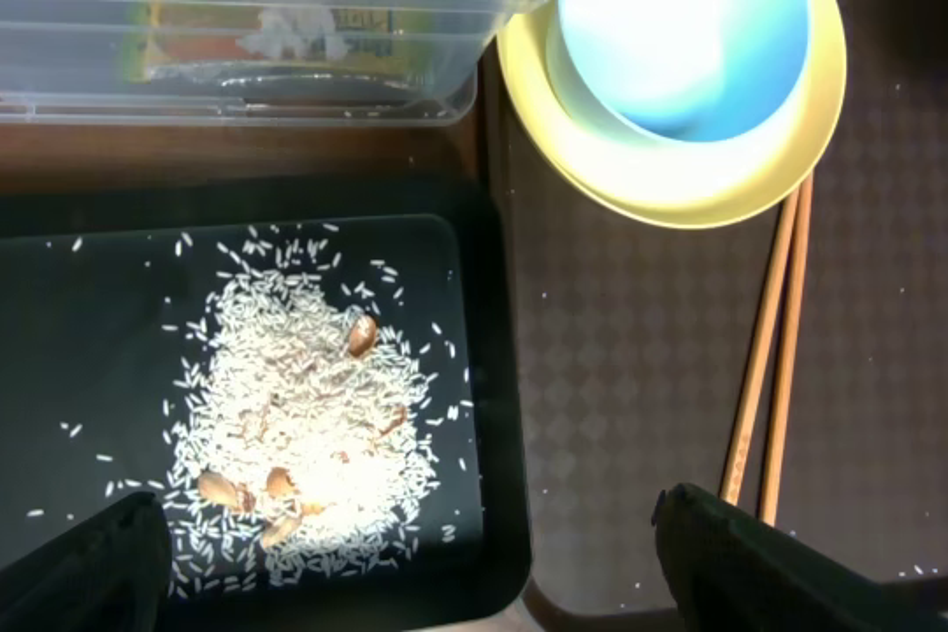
<question>Give me the side offset to the yellow plate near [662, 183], measured from the fingertips. Answer in cm. Round it. Number only. Count right as positive.</question>
<answer>13</answer>
<question>If the end effector should aim straight at the blue bowl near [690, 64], what in-plane move is needed, in cm? Round it. Number only. Count right and up as positive.</question>
<answer>15, 6</answer>
<question>How far in front of the tool tip does the yellow plate sit along the approach axis, ignoring sideways offset, in cm? Round it. Number only.</question>
<answer>22</answer>
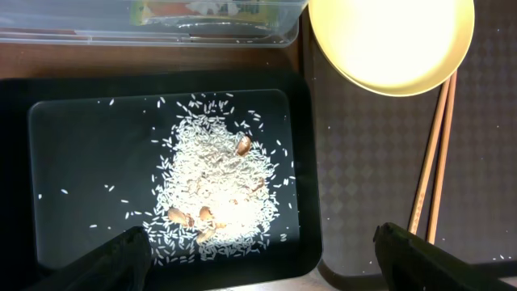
<question>Give me the side offset to the yellow plate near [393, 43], measured from the fingertips. Answer in cm. Round it. Number only. Use signs: + is right.</question>
<answer>15</answer>
<question>How far in front of the tool tip does the yellow plate sit along the approach axis, ignoring sideways offset, in cm? Round it. Number only.</question>
<answer>24</answer>
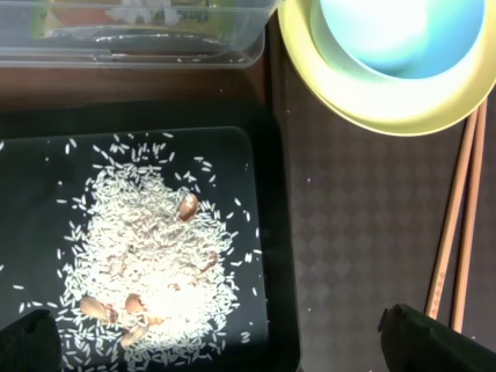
<question>Give me the side offset to the blue bowl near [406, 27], measured from the fingertips. Answer in cm. Round it. Number only. Use signs: + is right.</question>
<answer>15</answer>
<question>How far in front of the tool tip does the blue bowl sit along the approach axis, ignoring sideways offset, in cm? Round it. Number only.</question>
<answer>26</answer>
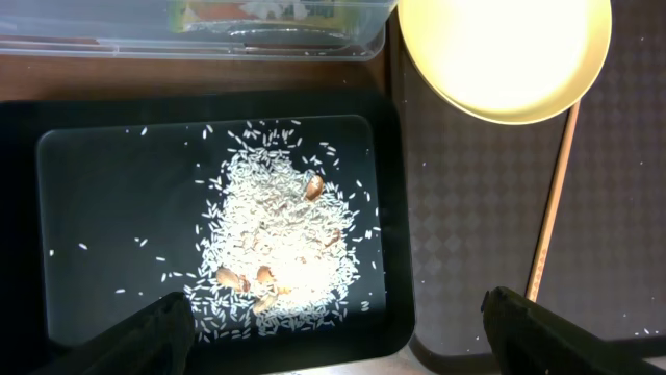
<question>Give me the side offset to the yellow plate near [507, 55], measured from the fingertips. Answer in cm. Round it. Number only. Positive means right.</question>
<answer>15</answer>
<question>How far in front of the tool tip does the yellow plate sit along the approach axis, ignoring sideways offset, in cm? Round it. Number only.</question>
<answer>24</answer>
